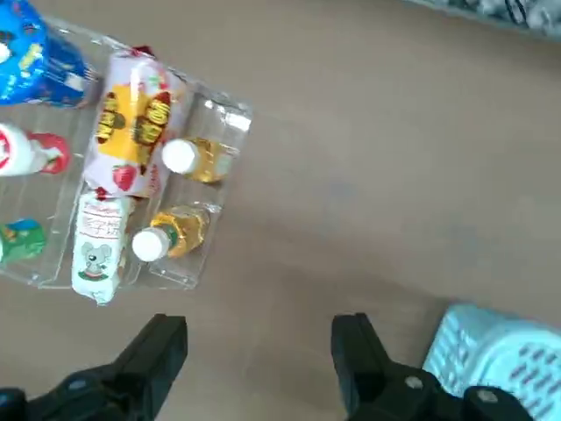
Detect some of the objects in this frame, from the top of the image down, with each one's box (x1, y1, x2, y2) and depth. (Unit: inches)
- blue snack bag: [0, 0, 99, 107], 12.1 in
- clear plastic tray: [0, 18, 252, 289], 20.6 in
- clear plastic container: [0, 19, 124, 287], 19.9 in
- white snack package: [84, 50, 196, 197], 15.5 in
- clear plastic container: [149, 89, 252, 288], 21.7 in
- white and red bottle: [0, 123, 70, 176], 13.8 in
- yellow juice bottle: [162, 137, 233, 183], 16.6 in
- white koala snack package: [72, 191, 134, 305], 16.1 in
- yellow juice bottle: [132, 205, 209, 261], 18.0 in
- green snack package: [0, 219, 46, 263], 15.7 in
- light blue plastic basket: [423, 304, 561, 421], 16.3 in

